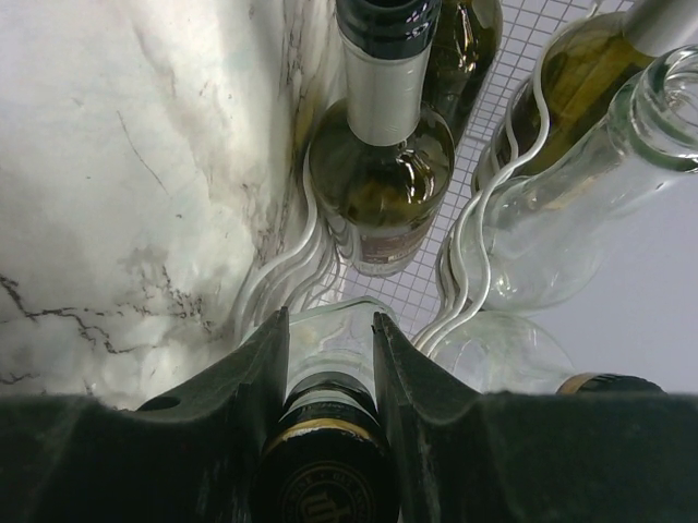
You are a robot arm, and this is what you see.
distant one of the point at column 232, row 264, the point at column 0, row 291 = the point at column 232, row 264
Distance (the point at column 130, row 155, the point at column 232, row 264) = 97mm
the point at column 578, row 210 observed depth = 168mm
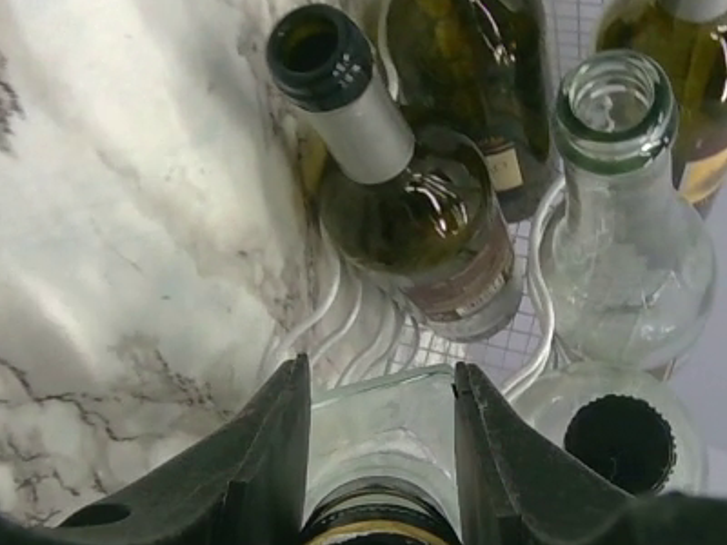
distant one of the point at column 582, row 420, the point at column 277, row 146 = the point at column 277, row 146
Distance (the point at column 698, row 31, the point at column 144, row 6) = 199mm
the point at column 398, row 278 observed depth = 310mm
